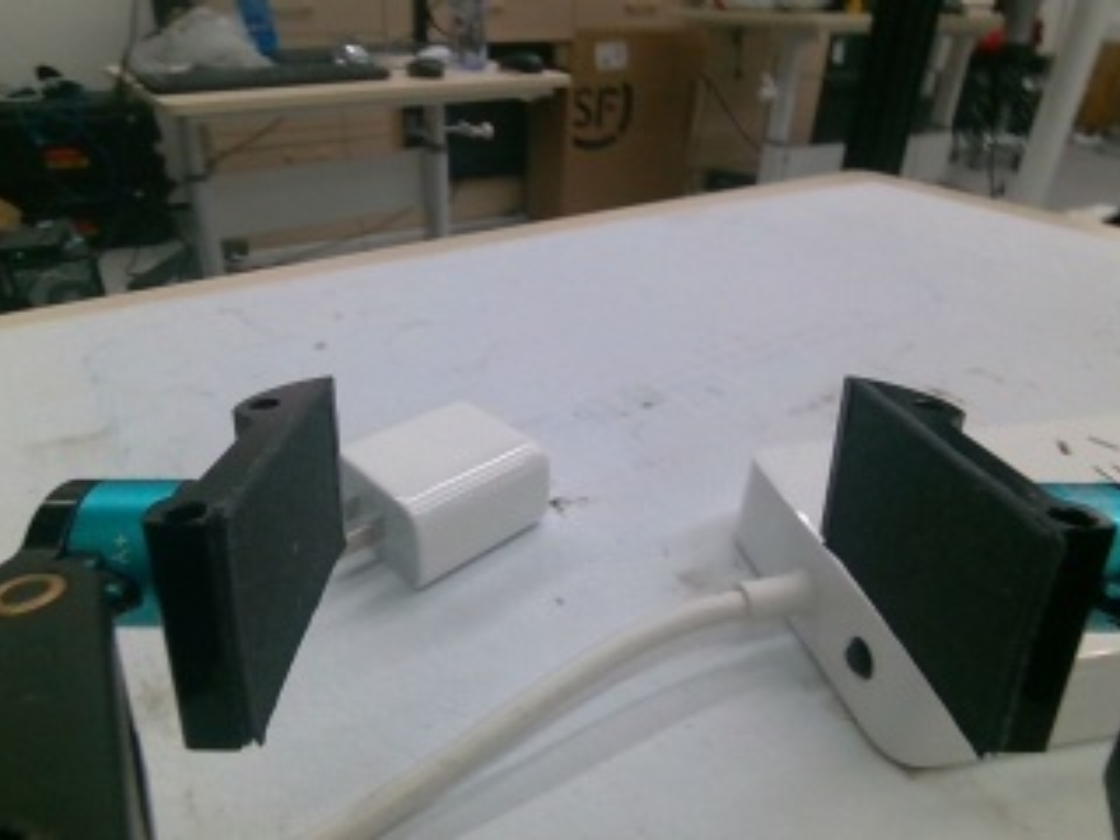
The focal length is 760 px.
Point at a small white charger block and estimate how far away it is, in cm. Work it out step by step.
Position in the image: (449, 474)
Edges: (382, 518), (522, 438)
Span in the image = sqrt((522 - 382)^2 + (518 - 438)^2) = 161 px
Actual span: about 4.7 cm
Distance = focal length * actual span / span in the image = 760 * 4.7 / 161 = 22.2 cm
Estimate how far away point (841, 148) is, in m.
2.360
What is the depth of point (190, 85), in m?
1.303
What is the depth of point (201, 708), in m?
0.076
